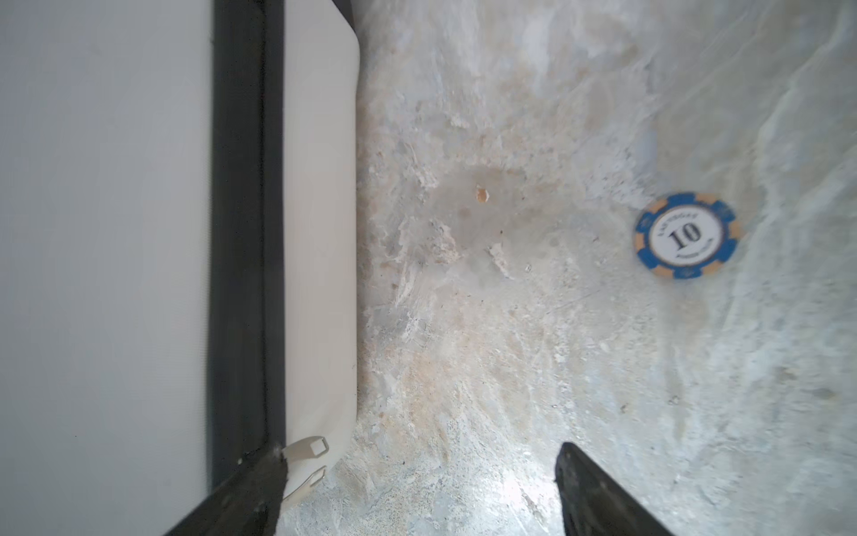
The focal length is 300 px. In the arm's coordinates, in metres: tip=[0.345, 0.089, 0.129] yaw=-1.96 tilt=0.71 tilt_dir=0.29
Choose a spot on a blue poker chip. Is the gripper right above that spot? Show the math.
Blue poker chip: at (688, 229)
Spot straight below the gripper: (493, 381)
Error right in the image ≈ 0.101 m
Error up in the image ≈ 0.081 m
Image right, in the arm's axes = (cos(yaw), sin(yaw)) = (cos(-1.96), sin(-1.96)) = (-0.379, -0.925)
Image up, in the arm's axes = (-sin(yaw), cos(yaw)) = (0.925, -0.379)
Move = error right · image right + error up · image up = 0.101 · (-0.379, -0.925) + 0.081 · (0.925, -0.379) = (0.037, -0.124) m
New position = tip + move = (0.345, 0.089) + (0.037, -0.124) = (0.382, -0.035) m
Distance to move = √(0.037² + (-0.124)²) = 0.129 m
Lined up (within 0.02 m)? 0.129 ≥ 0.02, so no
